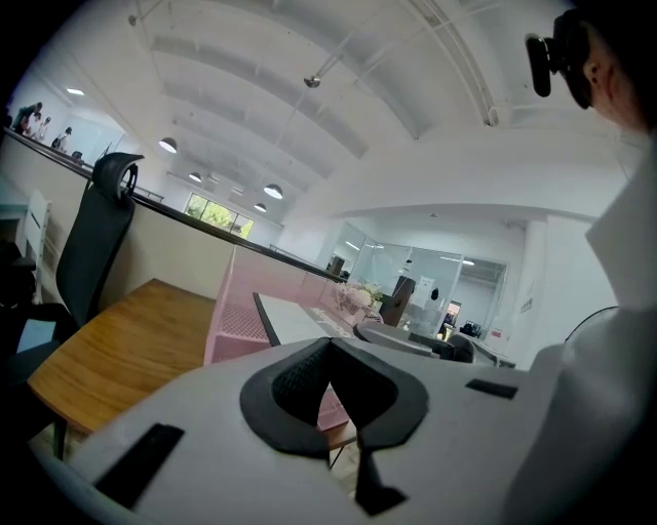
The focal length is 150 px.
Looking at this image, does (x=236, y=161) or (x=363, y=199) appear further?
(x=236, y=161)

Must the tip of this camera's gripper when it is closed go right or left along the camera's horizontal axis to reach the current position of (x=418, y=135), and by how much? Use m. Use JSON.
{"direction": "right", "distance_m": 1.410}

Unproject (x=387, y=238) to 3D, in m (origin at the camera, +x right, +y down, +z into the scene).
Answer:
(1.658, -0.703, 4.296)

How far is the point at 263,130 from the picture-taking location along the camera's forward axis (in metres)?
2.88

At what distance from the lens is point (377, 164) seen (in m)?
2.54

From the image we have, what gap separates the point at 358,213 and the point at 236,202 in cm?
478.4

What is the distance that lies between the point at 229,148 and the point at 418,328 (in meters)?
6.81

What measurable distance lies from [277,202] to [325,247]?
337.1 centimetres

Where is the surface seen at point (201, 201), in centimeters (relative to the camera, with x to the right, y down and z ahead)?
(-469.9, -225.1, 452.6)

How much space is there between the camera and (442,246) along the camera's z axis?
118.28 inches

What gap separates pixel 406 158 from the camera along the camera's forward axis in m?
2.02

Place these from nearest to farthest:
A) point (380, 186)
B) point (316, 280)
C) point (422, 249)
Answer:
1. point (316, 280)
2. point (380, 186)
3. point (422, 249)

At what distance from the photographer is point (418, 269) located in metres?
3.34

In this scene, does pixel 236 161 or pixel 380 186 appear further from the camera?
pixel 236 161

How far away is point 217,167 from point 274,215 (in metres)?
2.80

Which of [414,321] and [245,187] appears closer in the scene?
[414,321]

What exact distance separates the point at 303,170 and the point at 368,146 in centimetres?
204.9

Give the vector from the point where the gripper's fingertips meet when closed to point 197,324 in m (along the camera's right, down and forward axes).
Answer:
(-0.423, 0.142, 0.272)

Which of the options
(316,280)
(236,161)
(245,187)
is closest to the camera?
(316,280)

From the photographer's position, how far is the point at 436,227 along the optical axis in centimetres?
304.6

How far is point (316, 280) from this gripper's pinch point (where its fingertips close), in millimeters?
408

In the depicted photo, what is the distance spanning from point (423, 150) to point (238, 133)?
4255 mm

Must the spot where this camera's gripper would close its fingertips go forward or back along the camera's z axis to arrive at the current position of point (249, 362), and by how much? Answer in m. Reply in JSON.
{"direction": "back", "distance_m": 0.042}

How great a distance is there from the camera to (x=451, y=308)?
4.55m

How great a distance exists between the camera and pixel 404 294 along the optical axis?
1562 mm

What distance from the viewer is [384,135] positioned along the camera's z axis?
2.29 meters

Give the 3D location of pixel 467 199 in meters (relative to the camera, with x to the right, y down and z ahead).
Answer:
(1.378, -0.636, 1.191)
